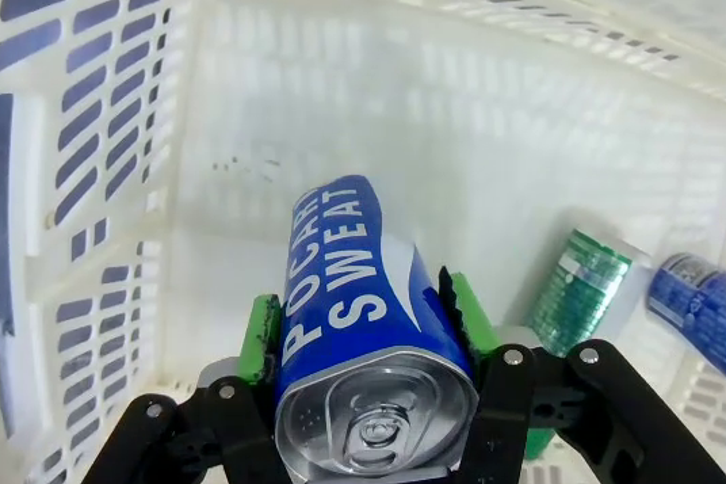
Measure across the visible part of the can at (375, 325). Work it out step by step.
Physical size ≈ 4.3 cm
Endpoints: (281, 333), (446, 319)
Size in pixels = √((446 - 281)² + (333 - 319)²) = 166 px
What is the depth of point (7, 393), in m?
0.11
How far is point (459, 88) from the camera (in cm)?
24.5
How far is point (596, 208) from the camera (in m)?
0.26
